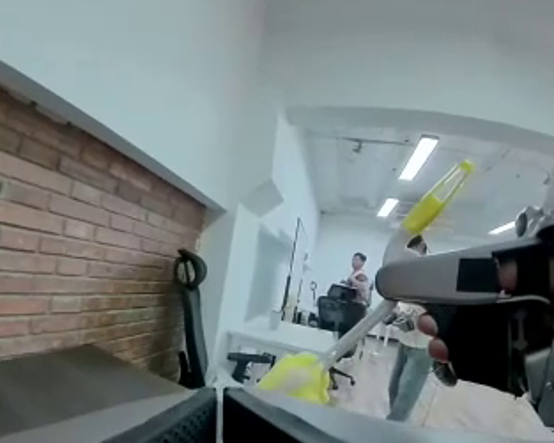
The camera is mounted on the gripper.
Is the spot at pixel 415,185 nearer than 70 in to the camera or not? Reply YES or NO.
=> NO
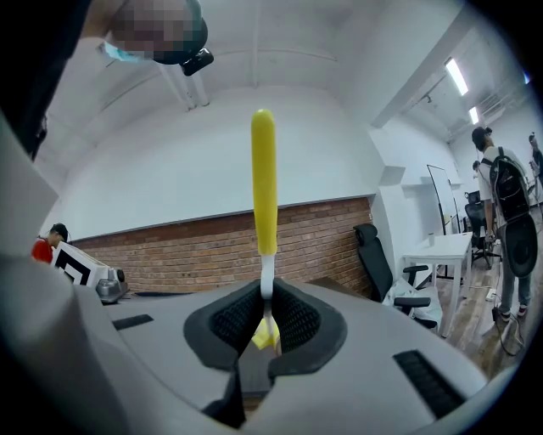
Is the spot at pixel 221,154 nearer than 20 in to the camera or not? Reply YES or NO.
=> NO
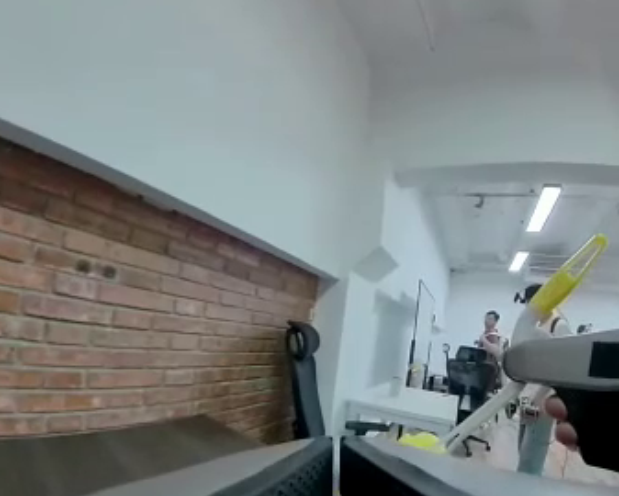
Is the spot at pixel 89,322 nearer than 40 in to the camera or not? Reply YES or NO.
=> YES
